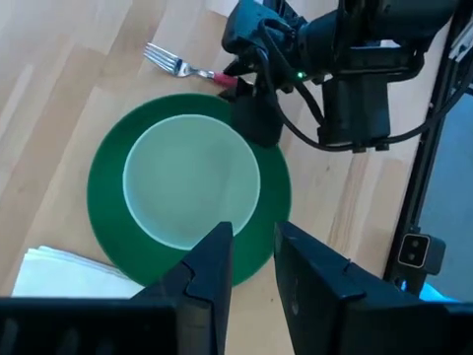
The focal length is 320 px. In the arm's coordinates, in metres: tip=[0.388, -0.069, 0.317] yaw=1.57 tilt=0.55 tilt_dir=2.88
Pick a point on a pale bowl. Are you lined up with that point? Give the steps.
Pale bowl: pixel (192, 179)
Where the gripper would land: (187, 238)
Offset right in the image ≈ 0.004 m
Offset up in the image ≈ 0.075 m
Image right, in the arm's axes = (cos(yaw), sin(yaw)) = (cos(1.57), sin(1.57)) = (0.001, 1.000)
Image up, in the arm's axes = (-sin(yaw), cos(yaw)) = (-1.000, 0.001)
Move = offset right × image right + offset up × image up = 0.004 × (0.001, 1.000) + 0.075 × (-1.000, 0.001) = (-0.075, 0.004) m
New position = tip + move = (0.388, -0.069) + (-0.075, 0.004) = (0.313, -0.065) m
Length of the move = √((-0.075)² + 0.004²) = 0.075 m
Lined up (within 0.02 m)? 0.075 ≥ 0.02, so no
